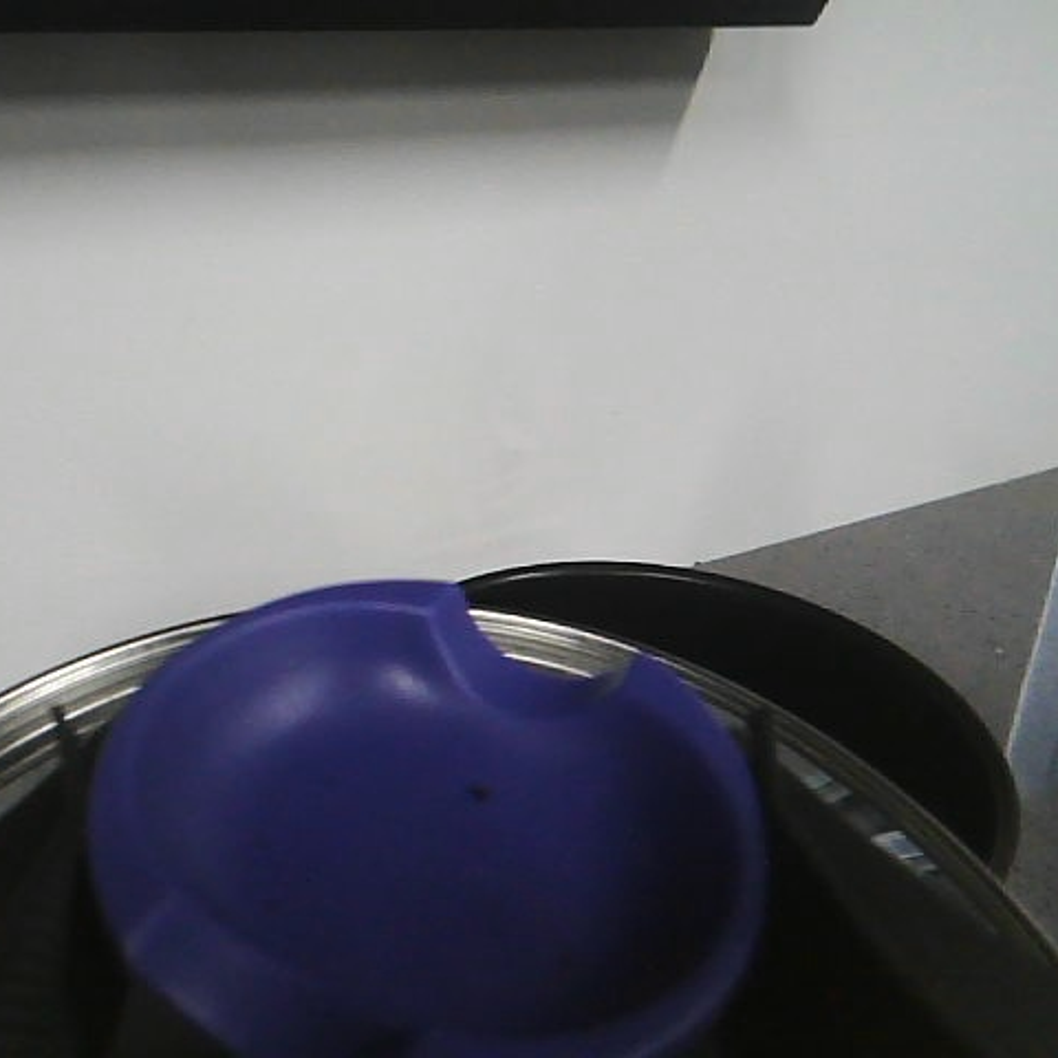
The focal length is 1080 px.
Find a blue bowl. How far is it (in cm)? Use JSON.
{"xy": [378, 836], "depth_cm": 10.0}
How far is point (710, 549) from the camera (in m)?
0.634
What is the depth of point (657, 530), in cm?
60.9
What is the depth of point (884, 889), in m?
0.083
